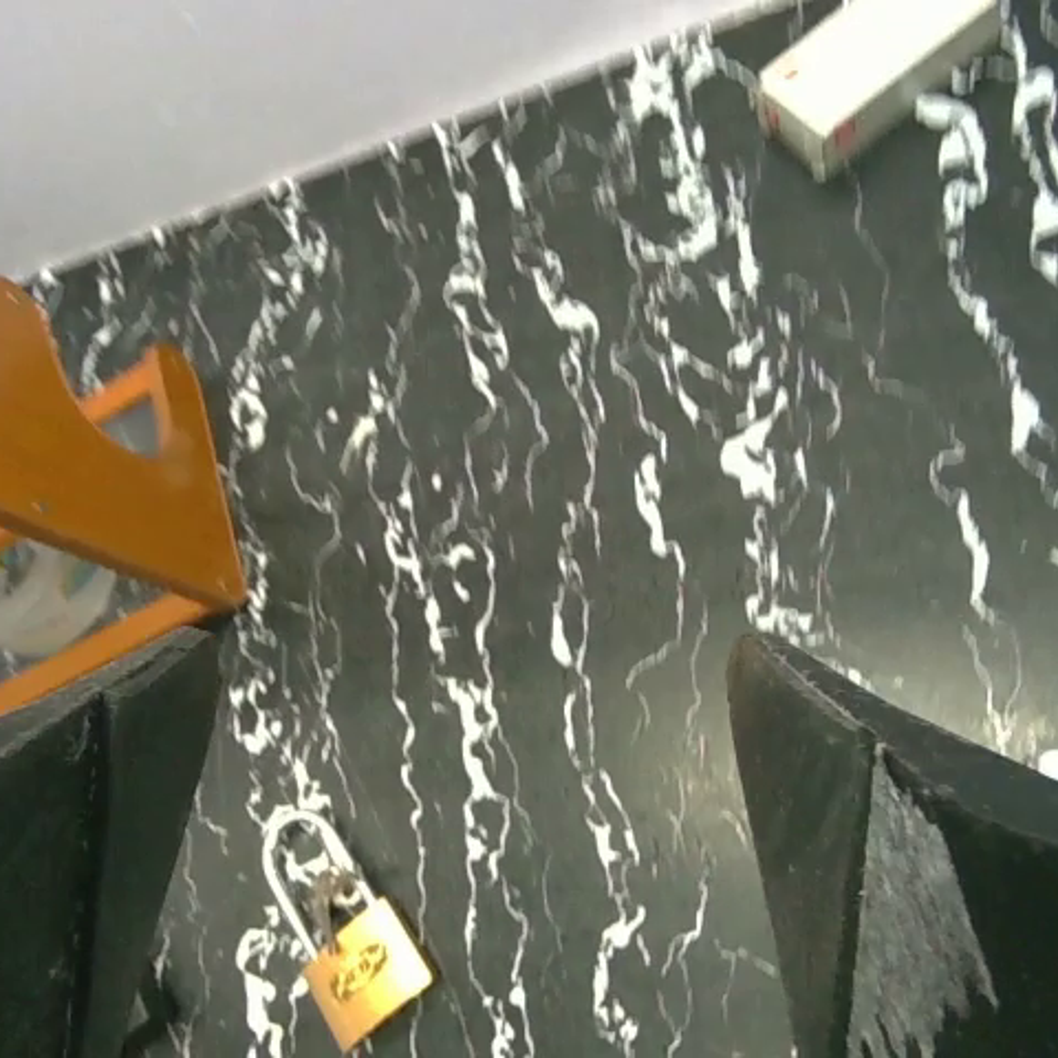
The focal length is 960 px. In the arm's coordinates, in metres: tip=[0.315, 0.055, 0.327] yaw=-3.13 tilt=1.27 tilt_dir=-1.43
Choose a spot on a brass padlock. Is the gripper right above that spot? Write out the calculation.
Brass padlock: pixel (349, 948)
Spot straight below the gripper: (770, 818)
Error right in the picture: about -0.202 m
Error up in the picture: about -0.054 m
Picture right, in the arm's axes = (cos(yaw), sin(yaw)) = (cos(-3.13), sin(-3.13)) = (-1.000, -0.012)
Picture up, in the arm's axes = (-sin(yaw), cos(yaw)) = (0.012, -1.000)
Move = error right * picture right + error up * picture up = -0.202 * (-1.000, -0.012) + (-0.054) * (0.012, -1.000) = (0.201, 0.056) m
New position = tip + move = (0.315, 0.055) + (0.201, 0.056) = (0.516, 0.111) m
Distance to move = sqrt(0.201^2 + 0.056^2) = 0.209 m
Lined up (within 0.02 m)? 0.209 >= 0.02, so no
